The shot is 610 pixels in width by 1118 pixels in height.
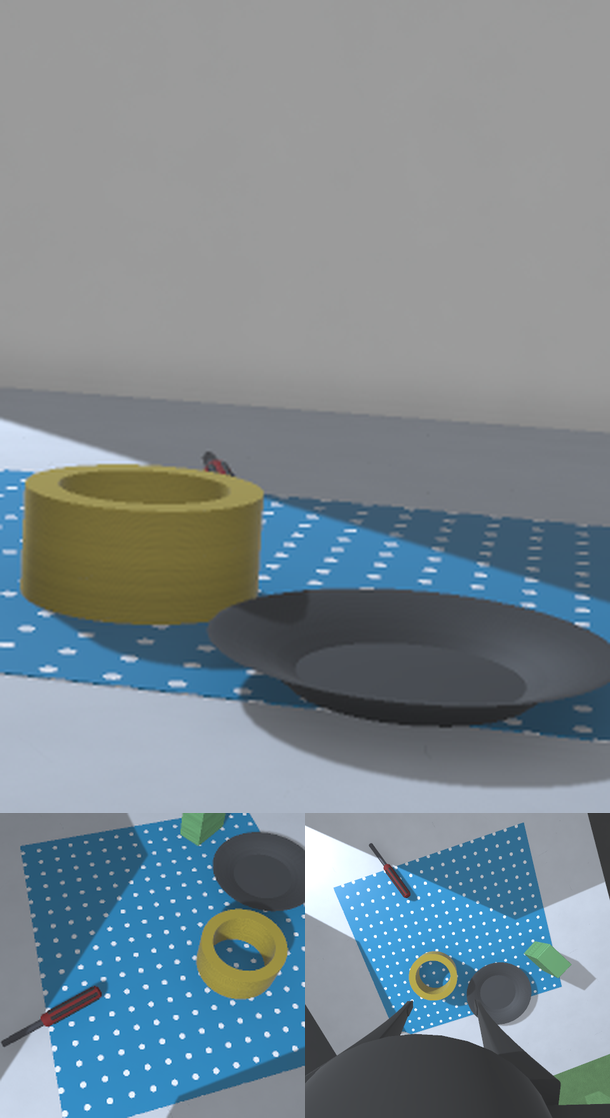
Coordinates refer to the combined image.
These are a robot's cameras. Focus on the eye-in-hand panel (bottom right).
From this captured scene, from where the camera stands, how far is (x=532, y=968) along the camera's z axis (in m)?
0.487

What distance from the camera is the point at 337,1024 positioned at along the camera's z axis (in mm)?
507

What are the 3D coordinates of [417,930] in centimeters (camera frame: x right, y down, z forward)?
(-9.1, -8.0, 46.6)

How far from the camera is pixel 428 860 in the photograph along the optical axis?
43.7 cm

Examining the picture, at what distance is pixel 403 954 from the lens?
0.475 meters

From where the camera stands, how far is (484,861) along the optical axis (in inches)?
17.29

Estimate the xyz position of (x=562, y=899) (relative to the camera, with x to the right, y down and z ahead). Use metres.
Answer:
(0.241, -0.150, 0.458)

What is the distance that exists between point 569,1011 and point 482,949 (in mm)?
278

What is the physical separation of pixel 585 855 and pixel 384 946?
493mm

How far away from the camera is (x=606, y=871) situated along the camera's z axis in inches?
20.59

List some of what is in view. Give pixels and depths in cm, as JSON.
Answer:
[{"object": "plate", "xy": [500, 991], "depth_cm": 49.3}, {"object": "box", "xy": [548, 958], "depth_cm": 40.3}, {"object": "screwdriver", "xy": [392, 874], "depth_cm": 42.5}]

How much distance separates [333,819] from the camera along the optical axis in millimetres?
420

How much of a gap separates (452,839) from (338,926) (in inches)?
12.48

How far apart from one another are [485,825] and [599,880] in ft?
0.933

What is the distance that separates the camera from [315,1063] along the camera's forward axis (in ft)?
2.208
